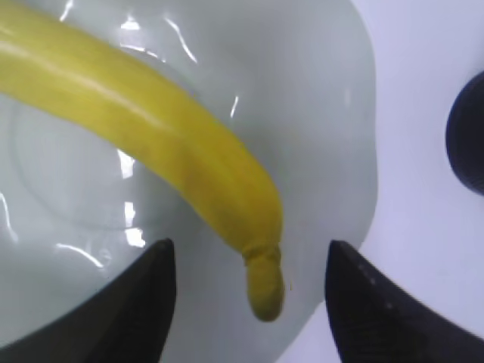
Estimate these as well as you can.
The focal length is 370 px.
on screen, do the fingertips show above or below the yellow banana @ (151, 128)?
Below.
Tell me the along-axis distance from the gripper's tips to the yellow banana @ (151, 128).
Roughly 41 millimetres.
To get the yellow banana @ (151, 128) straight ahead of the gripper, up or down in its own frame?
Up.
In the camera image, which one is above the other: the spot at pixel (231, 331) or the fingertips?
The fingertips.
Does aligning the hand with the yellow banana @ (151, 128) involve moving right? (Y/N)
N.
